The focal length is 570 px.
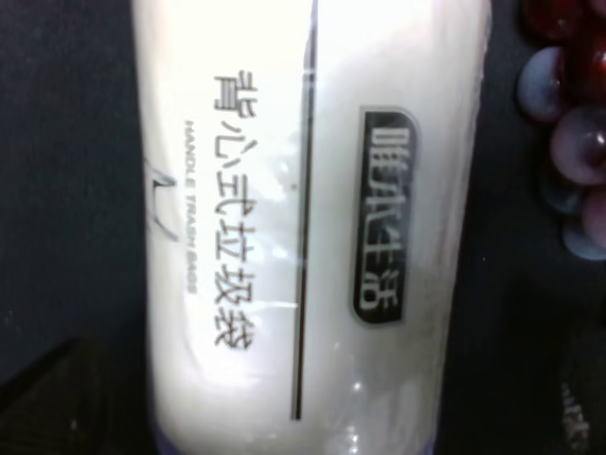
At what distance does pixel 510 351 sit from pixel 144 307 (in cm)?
11.3

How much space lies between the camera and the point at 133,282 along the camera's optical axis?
15.4 centimetres

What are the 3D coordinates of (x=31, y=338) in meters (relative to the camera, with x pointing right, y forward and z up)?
(-0.071, 0.152, -0.030)

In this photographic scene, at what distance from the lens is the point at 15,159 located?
14.1 cm

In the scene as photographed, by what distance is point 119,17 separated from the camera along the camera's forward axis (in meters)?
0.138

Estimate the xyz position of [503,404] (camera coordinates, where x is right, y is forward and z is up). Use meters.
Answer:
(0.065, 0.188, -0.058)

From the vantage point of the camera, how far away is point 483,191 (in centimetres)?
16.7

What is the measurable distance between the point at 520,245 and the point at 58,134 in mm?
132

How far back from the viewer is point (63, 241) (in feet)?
0.486

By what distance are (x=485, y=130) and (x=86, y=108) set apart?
106mm

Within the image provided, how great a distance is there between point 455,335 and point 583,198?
59mm

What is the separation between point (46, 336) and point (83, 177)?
0.044m

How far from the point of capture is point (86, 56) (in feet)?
0.453

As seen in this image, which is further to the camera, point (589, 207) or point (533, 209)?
point (533, 209)

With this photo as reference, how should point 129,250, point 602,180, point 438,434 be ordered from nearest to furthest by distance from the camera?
point 602,180
point 129,250
point 438,434

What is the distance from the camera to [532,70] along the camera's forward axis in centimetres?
14.8

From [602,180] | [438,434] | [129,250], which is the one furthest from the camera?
[438,434]

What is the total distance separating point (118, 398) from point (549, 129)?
14.3cm

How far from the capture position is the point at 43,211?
0.145 meters

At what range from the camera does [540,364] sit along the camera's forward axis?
18.7 cm

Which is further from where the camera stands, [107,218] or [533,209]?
[533,209]

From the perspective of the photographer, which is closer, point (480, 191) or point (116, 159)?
point (116, 159)

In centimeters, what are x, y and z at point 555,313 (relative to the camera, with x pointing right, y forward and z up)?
(8.0, 18.3, -2.8)
